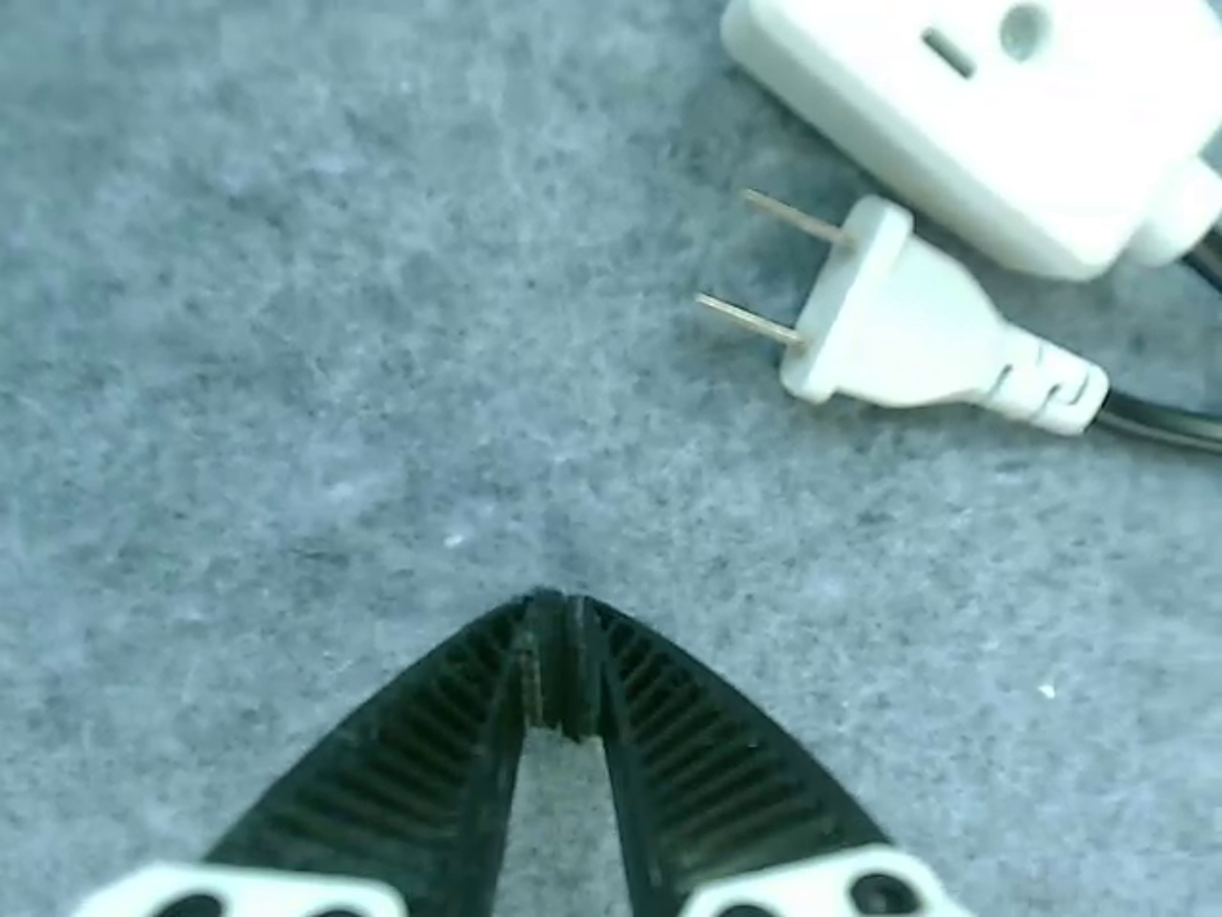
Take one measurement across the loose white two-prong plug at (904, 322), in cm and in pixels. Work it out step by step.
True size ≈ 2.0 cm
Opposite edges: (894, 405), (915, 236)
Apparent size = √((915 - 894)² + (405 - 236)²) = 170 px
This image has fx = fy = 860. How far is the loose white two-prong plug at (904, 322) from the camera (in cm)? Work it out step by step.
Distance = focal length · true size / apparent size = 860 · 2.0 / 170 = 10.1 cm
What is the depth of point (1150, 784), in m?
0.129
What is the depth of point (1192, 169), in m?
0.094
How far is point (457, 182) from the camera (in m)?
0.105
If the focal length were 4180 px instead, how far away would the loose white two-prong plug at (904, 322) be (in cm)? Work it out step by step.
Distance = focal length · true size / apparent size = 4180 · 2.0 / 170 = 49.2 cm
